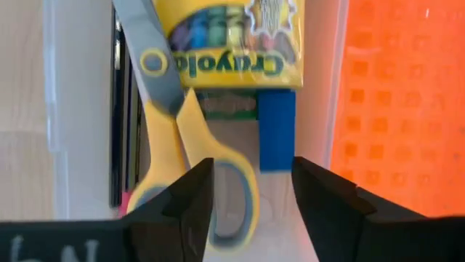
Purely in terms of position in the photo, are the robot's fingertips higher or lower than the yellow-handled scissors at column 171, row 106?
lower
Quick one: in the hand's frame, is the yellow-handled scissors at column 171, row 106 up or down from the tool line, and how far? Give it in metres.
0.029 metres up
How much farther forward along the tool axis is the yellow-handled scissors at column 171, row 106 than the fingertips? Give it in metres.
0.008 metres
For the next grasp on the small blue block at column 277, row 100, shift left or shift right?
right
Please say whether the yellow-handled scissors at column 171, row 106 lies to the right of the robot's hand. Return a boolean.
false
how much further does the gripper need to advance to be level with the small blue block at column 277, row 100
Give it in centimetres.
1.7 centimetres
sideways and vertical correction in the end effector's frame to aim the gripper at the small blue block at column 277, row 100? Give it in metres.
0.012 metres right / 0.029 metres up
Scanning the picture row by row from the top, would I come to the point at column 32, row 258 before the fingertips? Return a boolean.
false
